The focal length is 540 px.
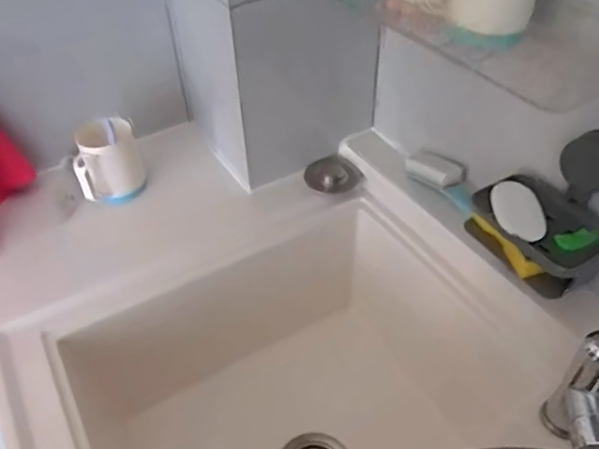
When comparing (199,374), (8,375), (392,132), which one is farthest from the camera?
(392,132)

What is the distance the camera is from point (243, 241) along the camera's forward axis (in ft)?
2.551

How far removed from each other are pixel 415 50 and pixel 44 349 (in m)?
0.634

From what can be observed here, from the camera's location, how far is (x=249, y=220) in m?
0.803

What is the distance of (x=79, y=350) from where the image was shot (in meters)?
0.687

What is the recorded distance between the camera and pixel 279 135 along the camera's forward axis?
3.167 ft

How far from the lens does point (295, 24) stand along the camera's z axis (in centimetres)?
74.4

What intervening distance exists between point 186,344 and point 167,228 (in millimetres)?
181

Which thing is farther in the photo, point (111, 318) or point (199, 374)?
point (199, 374)

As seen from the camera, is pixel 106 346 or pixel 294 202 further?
pixel 294 202

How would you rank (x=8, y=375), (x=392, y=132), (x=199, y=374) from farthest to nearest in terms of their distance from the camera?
(x=392, y=132), (x=199, y=374), (x=8, y=375)

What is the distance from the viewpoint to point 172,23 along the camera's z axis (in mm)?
709

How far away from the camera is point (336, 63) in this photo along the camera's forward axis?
0.864 meters

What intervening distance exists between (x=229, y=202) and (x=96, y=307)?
25.0 centimetres

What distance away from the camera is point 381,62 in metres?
0.786

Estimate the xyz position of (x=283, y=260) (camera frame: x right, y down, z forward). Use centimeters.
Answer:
(-2.4, 5.2, 78.1)

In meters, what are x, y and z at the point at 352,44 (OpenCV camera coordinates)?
(0.079, -0.271, 0.839)

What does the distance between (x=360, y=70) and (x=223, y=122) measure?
24.5 cm

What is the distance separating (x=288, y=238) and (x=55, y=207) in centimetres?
35.7

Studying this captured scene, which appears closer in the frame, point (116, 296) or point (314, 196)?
point (116, 296)

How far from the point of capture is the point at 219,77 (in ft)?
2.777

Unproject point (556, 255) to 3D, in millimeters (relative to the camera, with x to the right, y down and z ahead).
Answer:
(251, 31, 539)

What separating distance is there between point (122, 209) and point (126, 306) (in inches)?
7.25
